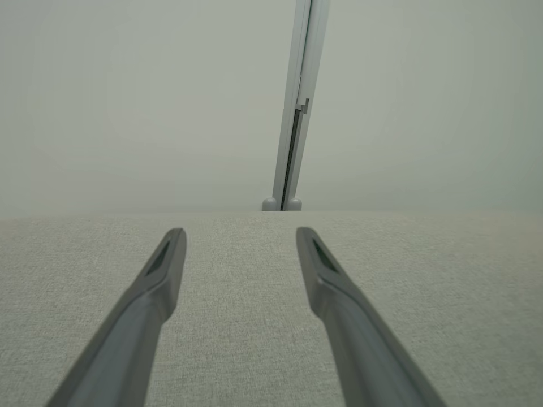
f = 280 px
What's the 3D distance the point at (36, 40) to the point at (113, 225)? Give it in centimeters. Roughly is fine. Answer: 45 cm
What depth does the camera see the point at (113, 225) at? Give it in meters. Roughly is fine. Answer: 0.36 m
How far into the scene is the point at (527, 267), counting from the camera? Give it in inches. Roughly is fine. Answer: 14 in
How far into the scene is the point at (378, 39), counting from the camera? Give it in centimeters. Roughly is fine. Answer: 65 cm
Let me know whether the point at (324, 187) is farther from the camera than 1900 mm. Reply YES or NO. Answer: NO
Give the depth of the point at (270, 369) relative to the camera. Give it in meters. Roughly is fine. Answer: 0.19 m
